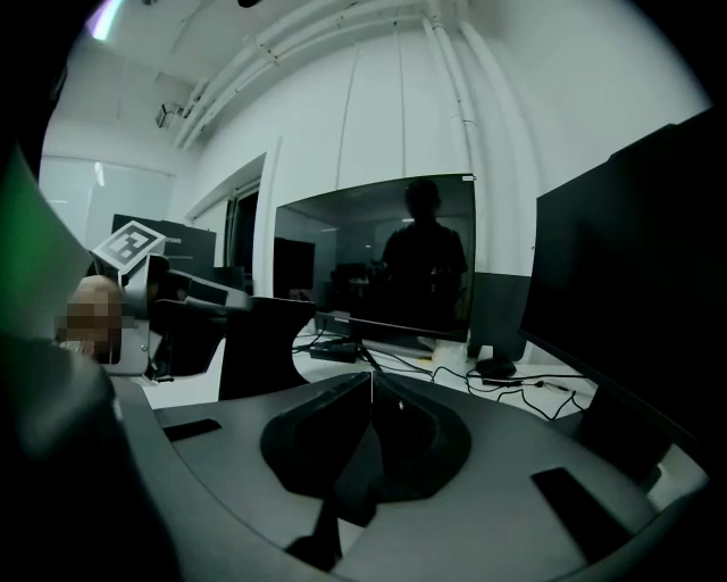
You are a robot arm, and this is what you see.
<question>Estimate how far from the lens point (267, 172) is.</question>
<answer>83.3cm.</answer>
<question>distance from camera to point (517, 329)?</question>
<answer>36.8cm.</answer>
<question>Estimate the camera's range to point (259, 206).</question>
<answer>86.2cm.</answer>
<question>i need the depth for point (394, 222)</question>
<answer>37.5cm.</answer>
